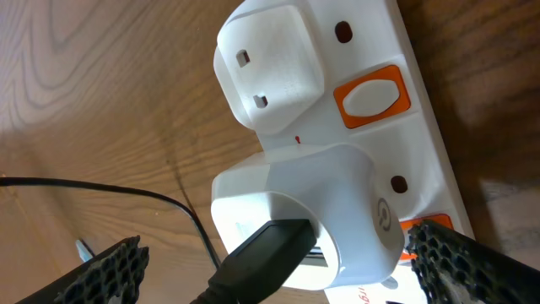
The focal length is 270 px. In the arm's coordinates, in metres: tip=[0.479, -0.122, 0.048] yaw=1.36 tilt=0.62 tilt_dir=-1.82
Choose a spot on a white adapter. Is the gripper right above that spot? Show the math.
White adapter: pixel (337, 203)
Going straight down, the gripper lands at: (335, 182)
Gap right in the picture ≈ 0.022 m
Gap up in the picture ≈ 0.027 m (measured in the arm's xy plane; from this camera angle, the point appears below the landing spot)
Picture right, in the arm's axes = (cos(yaw), sin(yaw)) = (cos(1.36), sin(1.36)) = (0.209, 0.978)
Picture up, in the arm's axes = (-sin(yaw), cos(yaw)) = (-0.978, 0.209)
Move = gap right * picture right + gap up * picture up = 0.022 * (0.209, 0.978) + 0.027 * (-0.978, 0.209) = (-0.022, 0.027) m
Target = tip + move = (0.479, -0.122) + (-0.022, 0.027) = (0.457, -0.095) m
Distance to move = sqrt((-0.022)^2 + 0.027^2) = 0.035 m
Lined up (within 0.02 m)? 0.035 >= 0.02, so no
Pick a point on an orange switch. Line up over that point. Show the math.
Orange switch: pixel (371, 95)
Going straight down, the gripper lands at: (335, 182)
Gap right in the picture ≈ 0.019 m
Gap up in the picture ≈ 0.051 m
Picture right, in the arm's axes = (cos(yaw), sin(yaw)) = (cos(1.36), sin(1.36)) = (0.209, 0.978)
Picture up, in the arm's axes = (-sin(yaw), cos(yaw)) = (-0.978, 0.209)
Move = gap right * picture right + gap up * picture up = 0.019 * (0.209, 0.978) + 0.051 * (-0.978, 0.209) = (-0.046, 0.029) m
Target = tip + move = (0.479, -0.122) + (-0.046, 0.029) = (0.433, -0.093) m
Distance to move = sqrt((-0.046)^2 + 0.029^2) = 0.054 m
Lined up before the move (within 0.02 m)? 0.054 >= 0.02, so no
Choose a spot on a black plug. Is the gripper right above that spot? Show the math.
Black plug: pixel (261, 249)
Going straight down, the gripper lands at: (335, 182)
Gap right in the picture ≈ 0.010 m (measured in the arm's xy plane; from this camera angle, the point appears left of the landing spot)
Gap up in the picture ≈ 0.019 m (measured in the arm's xy plane; from this camera angle, the point appears below the landing spot)
Picture right, in the arm's axes = (cos(yaw), sin(yaw)) = (cos(1.36), sin(1.36)) = (0.209, 0.978)
Picture up, in the arm's axes = (-sin(yaw), cos(yaw)) = (-0.978, 0.209)
Move = gap right * picture right + gap up * picture up = 0.010 * (0.209, 0.978) + 0.019 * (-0.978, 0.209) = (-0.016, 0.014) m
Target = tip + move = (0.479, -0.122) + (-0.016, 0.014) = (0.463, -0.108) m
Distance to move = sqrt((-0.016)^2 + 0.014^2) = 0.021 m
Lined up (within 0.02 m)? 0.021 >= 0.02, so no
